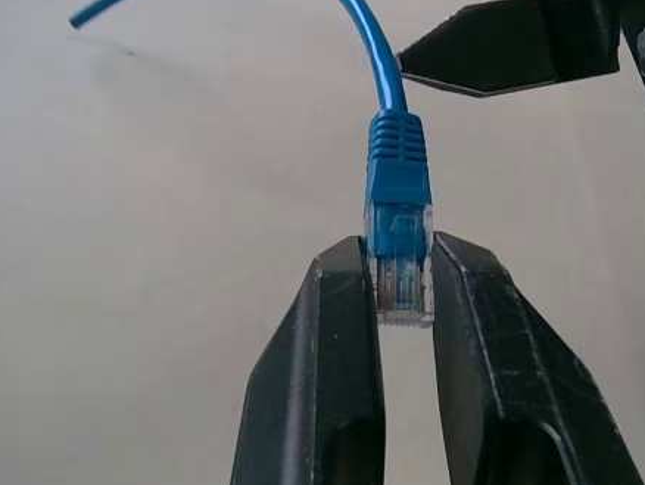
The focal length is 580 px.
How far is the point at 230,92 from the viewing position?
0.260 m

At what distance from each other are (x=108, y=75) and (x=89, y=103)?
0.022 metres

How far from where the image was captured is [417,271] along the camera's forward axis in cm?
9.8

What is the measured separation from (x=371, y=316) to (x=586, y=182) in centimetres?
23.2

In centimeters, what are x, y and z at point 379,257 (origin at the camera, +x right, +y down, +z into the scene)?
(1.0, 0.2, 9.8)

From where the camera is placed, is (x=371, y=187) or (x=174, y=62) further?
(x=174, y=62)

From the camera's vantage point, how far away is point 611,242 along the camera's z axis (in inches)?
9.48

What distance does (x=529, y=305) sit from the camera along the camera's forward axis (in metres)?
0.074

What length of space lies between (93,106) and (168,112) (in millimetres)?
30

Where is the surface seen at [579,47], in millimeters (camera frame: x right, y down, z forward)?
(68, -52, 149)

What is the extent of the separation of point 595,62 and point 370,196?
0.087 metres

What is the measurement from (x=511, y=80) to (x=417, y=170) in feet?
0.200

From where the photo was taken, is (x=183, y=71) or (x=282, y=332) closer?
(x=282, y=332)

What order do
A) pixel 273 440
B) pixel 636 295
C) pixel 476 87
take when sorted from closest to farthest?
pixel 273 440, pixel 476 87, pixel 636 295

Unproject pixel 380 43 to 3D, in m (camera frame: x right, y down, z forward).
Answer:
(0.012, -0.040, 0.114)

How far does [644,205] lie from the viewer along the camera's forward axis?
26.4cm

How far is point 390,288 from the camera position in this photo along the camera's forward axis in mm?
96

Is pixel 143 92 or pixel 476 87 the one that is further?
pixel 143 92

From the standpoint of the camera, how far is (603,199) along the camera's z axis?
0.262m

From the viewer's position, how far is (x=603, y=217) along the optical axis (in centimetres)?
25.2

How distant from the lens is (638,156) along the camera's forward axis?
0.961ft

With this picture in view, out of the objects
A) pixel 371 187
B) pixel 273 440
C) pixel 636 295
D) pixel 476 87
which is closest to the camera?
pixel 273 440

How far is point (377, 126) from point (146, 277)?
104 millimetres
